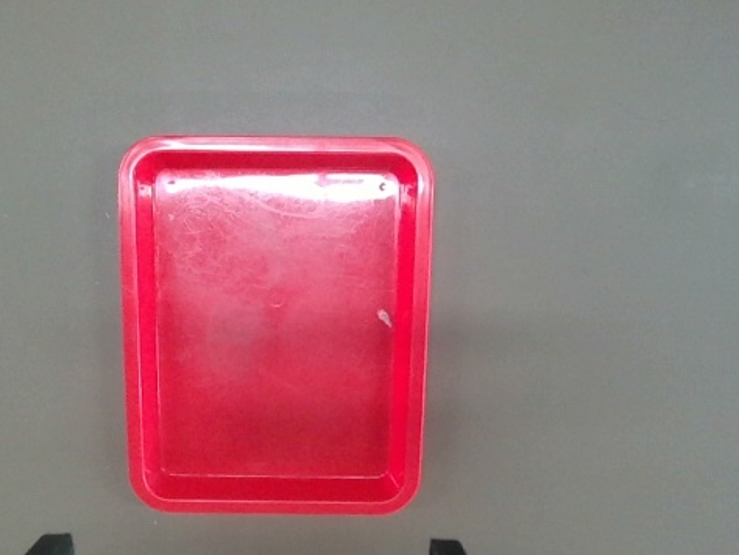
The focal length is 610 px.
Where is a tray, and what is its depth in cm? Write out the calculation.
Pixel: (275, 253)
Opposite edges: (275, 137), (275, 512)
Apparent size = 512 - 137 = 375 px
True size ~ 33.1 cm
Depth = focal length * true size / apparent size = 610 * 33.1 / 375 = 53.8 cm
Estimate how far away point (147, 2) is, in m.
0.51
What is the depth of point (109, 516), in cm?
58.6
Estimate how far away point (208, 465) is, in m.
0.57
